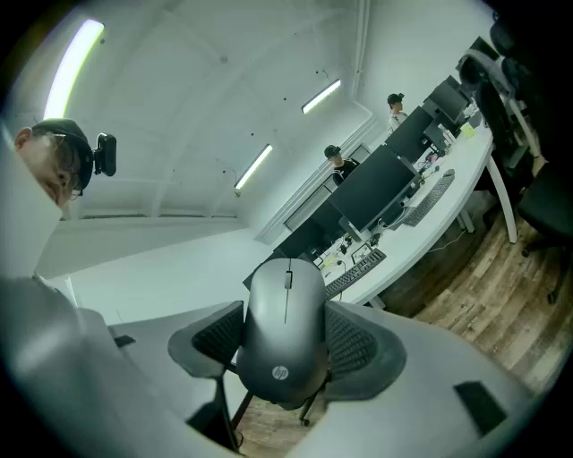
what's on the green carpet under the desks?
No green carpet, the floor is wood-look planks.
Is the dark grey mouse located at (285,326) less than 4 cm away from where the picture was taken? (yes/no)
no
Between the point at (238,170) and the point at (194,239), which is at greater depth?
point at (238,170)
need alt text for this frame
A gripper holds a grey HP computer mouse in a white office with a row of desks and monitors.
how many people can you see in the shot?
There are three people in view.
